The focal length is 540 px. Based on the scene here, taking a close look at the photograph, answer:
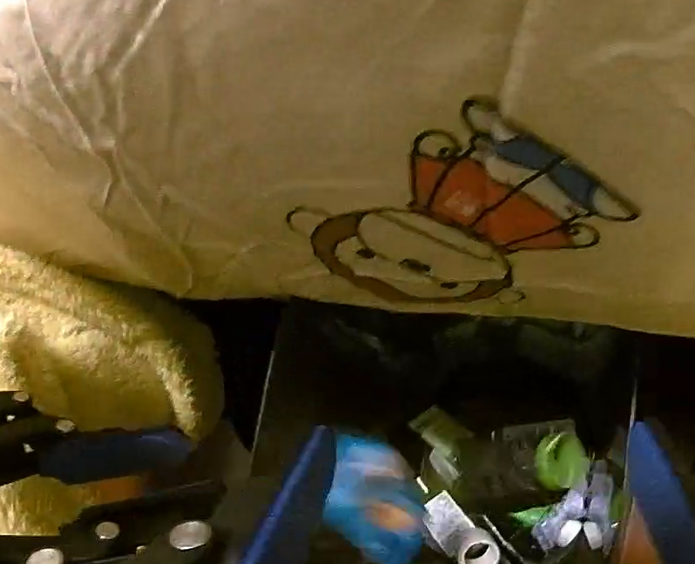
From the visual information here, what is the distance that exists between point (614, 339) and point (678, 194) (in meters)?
0.14

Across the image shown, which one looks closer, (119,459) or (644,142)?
(644,142)

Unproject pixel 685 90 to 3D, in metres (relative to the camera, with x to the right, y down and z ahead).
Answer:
(0.059, -0.036, 0.079)

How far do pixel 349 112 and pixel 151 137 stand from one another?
0.07 metres

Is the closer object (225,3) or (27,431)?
(225,3)

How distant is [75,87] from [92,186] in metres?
0.06

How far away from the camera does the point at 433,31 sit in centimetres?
9.1

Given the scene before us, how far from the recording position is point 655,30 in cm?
7.1

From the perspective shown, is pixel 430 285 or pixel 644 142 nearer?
pixel 644 142

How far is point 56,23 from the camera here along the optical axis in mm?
119

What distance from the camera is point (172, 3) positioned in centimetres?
10.3

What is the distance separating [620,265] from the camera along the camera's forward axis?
0.14 meters

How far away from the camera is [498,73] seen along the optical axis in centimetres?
9.5

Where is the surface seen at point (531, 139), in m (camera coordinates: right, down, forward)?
(0.039, -0.031, 0.108)

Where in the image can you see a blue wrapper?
[373, 508]

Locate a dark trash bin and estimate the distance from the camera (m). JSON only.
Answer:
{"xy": [303, 386], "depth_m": 0.290}

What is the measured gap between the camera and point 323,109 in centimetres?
12.1

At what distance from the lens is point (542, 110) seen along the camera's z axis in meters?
0.10

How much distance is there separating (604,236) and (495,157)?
40mm
